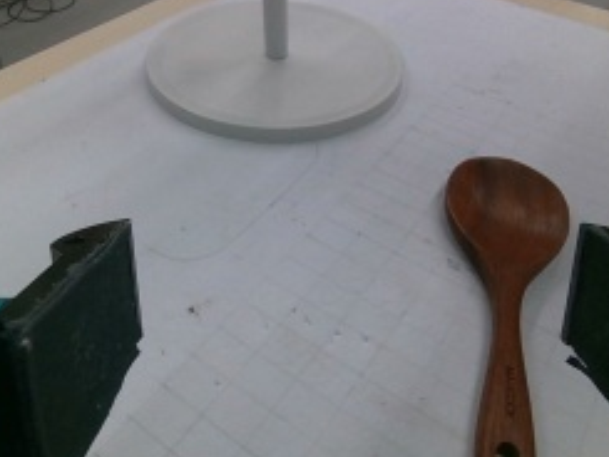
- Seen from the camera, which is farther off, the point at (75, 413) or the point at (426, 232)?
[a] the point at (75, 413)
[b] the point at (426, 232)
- b
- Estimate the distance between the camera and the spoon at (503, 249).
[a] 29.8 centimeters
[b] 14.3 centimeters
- a
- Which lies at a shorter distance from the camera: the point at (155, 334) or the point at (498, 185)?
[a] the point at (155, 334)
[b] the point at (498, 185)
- a
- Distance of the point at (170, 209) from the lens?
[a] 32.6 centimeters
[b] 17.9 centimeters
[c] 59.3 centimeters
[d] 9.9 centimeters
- a
